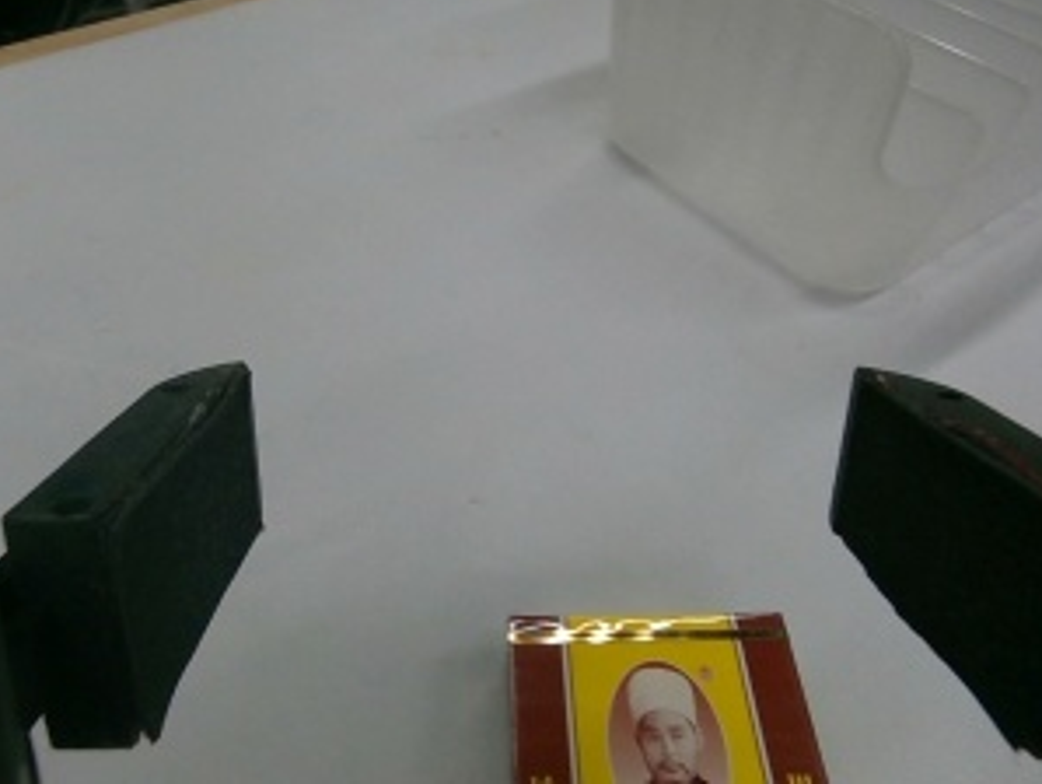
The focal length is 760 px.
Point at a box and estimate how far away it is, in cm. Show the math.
Pixel: (659, 701)
Edge pixels: (513, 702), (803, 698)
Apparent size = √((803 − 513)² + (702 − 698)²) = 290 px
Physical size ≈ 5.7 cm
Distance = focal length × physical size / apparent size = 760 × 5.7 / 290 = 14.9 cm
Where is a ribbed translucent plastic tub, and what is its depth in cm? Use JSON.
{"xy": [865, 89], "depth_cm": 20.0}
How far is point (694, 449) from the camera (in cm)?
21.8
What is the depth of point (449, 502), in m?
0.207
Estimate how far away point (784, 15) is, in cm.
21.1
